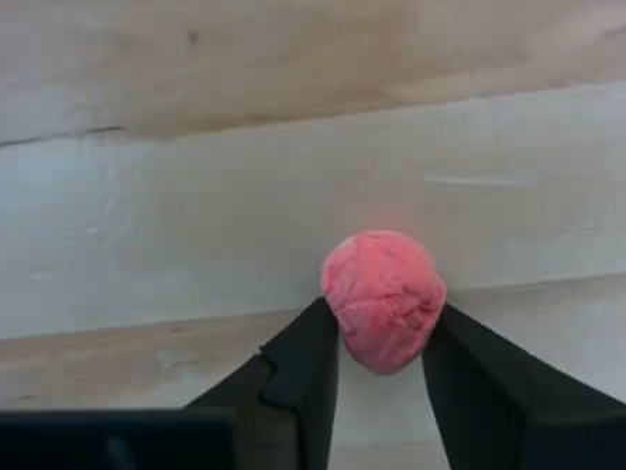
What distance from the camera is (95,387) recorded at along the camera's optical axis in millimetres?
122

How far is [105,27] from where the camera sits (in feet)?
0.28

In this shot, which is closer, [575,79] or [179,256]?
[575,79]

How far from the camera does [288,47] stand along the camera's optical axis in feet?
0.28

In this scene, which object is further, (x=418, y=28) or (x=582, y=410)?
(x=418, y=28)

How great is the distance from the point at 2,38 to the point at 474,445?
111 millimetres

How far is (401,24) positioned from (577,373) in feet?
0.31

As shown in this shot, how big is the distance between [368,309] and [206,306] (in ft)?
0.13

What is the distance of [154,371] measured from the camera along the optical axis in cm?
11.9

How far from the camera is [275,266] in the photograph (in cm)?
10.4

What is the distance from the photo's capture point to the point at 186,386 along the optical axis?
0.394 feet

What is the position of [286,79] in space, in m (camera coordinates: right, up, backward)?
(-0.005, 0.030, -0.088)

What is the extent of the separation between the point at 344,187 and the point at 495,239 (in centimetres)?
3.5

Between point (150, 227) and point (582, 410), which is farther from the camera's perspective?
point (150, 227)

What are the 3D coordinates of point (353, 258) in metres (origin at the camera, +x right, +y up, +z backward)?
(0.009, -0.005, -0.096)

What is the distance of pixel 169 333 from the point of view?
113mm

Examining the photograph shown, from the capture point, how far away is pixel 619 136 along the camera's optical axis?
88mm

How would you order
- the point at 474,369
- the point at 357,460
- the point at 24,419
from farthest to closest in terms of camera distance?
the point at 357,460 → the point at 474,369 → the point at 24,419

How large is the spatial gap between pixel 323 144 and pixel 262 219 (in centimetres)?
2.1

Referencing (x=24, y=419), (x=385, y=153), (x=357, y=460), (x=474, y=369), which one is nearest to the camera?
(x=24, y=419)

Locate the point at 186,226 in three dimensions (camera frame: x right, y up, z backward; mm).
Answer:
(-27, 2, -102)

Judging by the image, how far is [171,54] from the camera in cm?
8.7

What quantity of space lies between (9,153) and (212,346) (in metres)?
0.06
